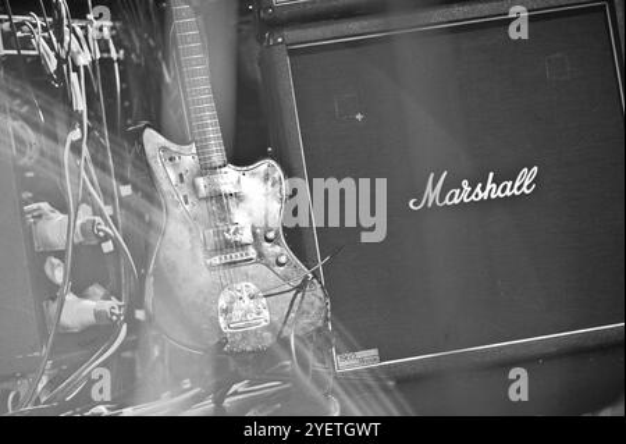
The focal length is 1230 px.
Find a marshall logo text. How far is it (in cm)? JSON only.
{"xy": [475, 189], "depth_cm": 251.0}
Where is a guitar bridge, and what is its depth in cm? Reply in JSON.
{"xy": [233, 258], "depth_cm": 243.2}
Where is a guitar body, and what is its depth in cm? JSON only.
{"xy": [224, 256], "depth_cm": 243.2}
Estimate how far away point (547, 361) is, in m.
2.56
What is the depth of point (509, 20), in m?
2.48
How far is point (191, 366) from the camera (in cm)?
253.0
